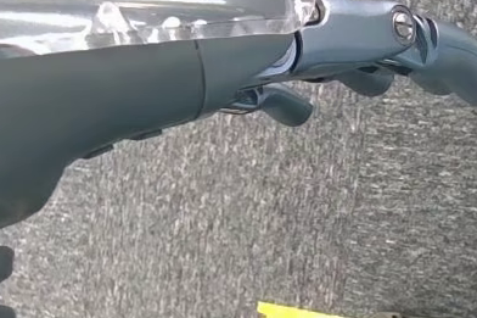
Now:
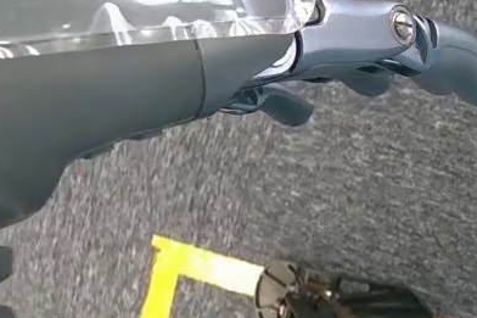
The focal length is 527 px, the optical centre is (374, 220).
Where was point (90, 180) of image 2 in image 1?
[197, 256]
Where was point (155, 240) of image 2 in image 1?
[260, 307]
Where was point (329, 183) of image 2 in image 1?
[423, 226]
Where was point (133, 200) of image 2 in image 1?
[236, 270]
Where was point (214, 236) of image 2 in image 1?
[316, 296]
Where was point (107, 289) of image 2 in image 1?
out of view
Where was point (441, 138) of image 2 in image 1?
out of view
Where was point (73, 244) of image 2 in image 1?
out of view
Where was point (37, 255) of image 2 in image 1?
out of view
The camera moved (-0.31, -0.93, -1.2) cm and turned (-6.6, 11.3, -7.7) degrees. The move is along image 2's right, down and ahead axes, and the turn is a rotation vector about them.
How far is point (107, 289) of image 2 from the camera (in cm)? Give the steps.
In image 1: out of view, so can't triangulate
Depth ≈ 31.9 cm
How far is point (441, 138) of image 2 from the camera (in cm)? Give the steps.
In image 1: out of view, so can't triangulate
Depth ≈ 28.9 cm
